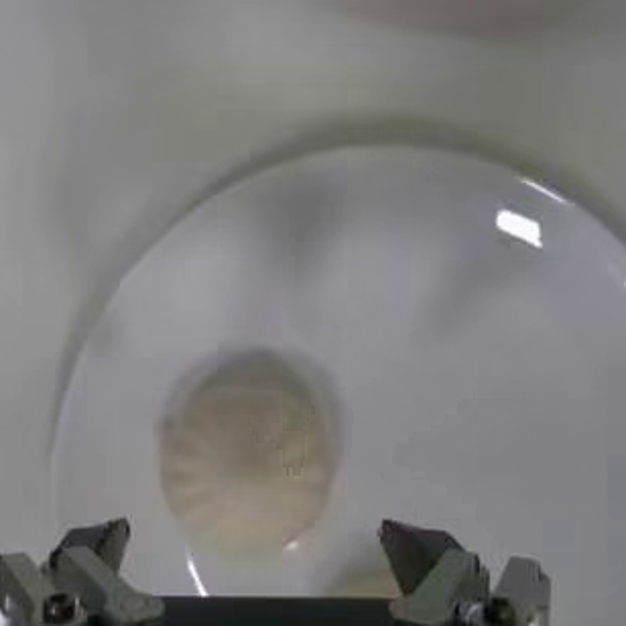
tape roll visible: No
baozi in view: Yes
